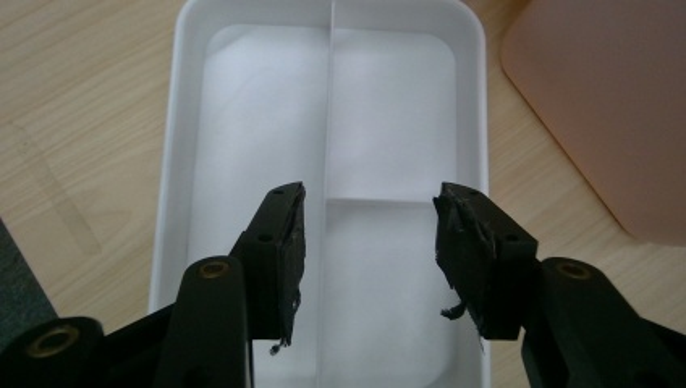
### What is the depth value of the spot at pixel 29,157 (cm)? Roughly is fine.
19 cm

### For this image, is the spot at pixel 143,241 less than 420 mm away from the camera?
Yes

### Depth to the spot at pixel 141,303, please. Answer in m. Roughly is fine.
0.19 m

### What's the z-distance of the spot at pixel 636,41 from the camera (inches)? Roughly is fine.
5 in

